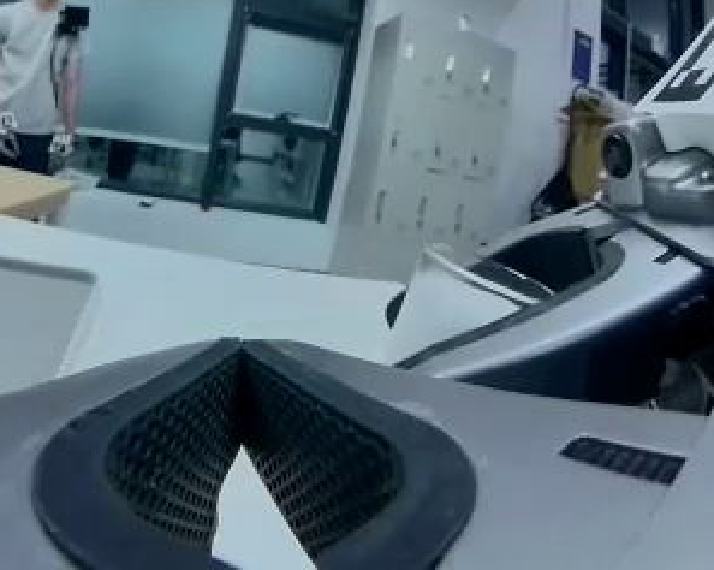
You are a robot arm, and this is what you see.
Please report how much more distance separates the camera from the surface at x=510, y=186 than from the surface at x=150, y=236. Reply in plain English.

The extra depth of the surface at x=510, y=186 over the surface at x=150, y=236 is 0.92 m.

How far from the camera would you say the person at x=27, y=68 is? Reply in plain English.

Relative to the camera, the person at x=27, y=68 sits at a depth of 0.86 m.

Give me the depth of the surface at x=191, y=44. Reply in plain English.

The distance from the camera to the surface at x=191, y=44 is 1.93 m.

